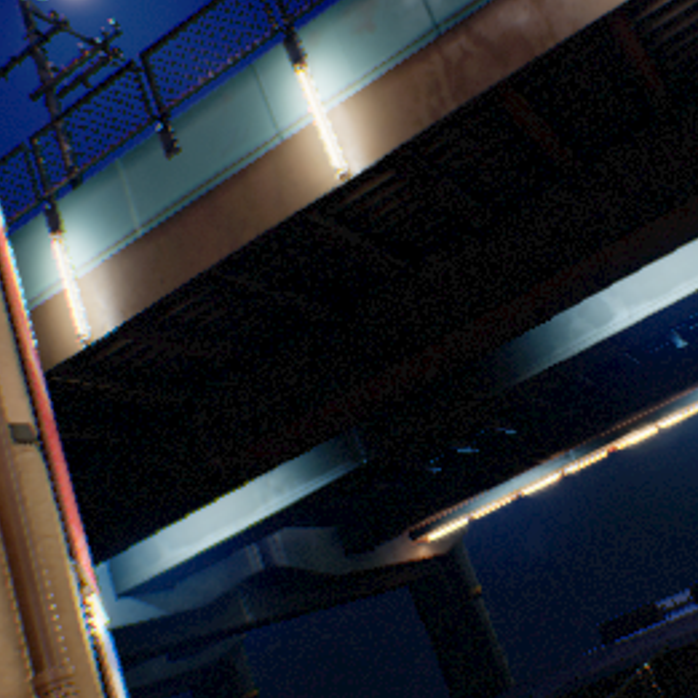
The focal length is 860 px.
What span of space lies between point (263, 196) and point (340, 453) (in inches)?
416

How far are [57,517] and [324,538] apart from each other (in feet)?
91.8

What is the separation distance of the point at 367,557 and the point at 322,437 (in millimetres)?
19141

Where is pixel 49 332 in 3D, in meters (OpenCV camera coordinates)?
(-4.51, -0.28, 15.00)

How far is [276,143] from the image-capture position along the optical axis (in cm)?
1296

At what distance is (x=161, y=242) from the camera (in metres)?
13.9

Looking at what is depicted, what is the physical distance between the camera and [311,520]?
3444 centimetres

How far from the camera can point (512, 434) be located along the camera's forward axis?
103 ft

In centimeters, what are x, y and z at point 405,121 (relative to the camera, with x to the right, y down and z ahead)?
(87, -313, 1179)

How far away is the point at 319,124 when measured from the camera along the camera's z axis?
489 inches

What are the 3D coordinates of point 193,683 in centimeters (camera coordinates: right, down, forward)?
(-751, 1765, 4858)

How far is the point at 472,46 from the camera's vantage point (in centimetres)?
1135

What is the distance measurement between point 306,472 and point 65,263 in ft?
32.1

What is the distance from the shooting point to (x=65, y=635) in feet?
21.5

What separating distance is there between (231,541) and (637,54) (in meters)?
17.7

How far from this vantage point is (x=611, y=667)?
2840 cm

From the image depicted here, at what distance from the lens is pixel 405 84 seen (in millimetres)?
11867
